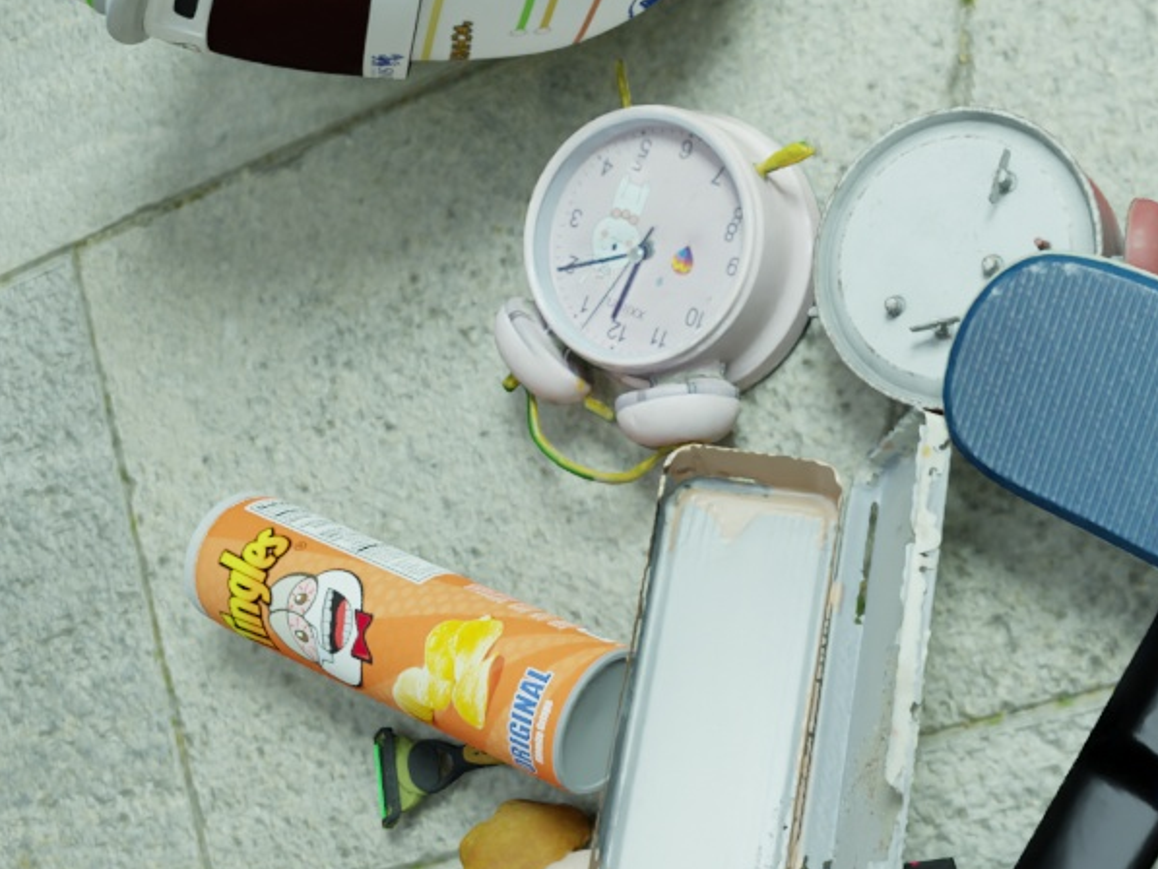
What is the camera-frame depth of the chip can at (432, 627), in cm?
75.0
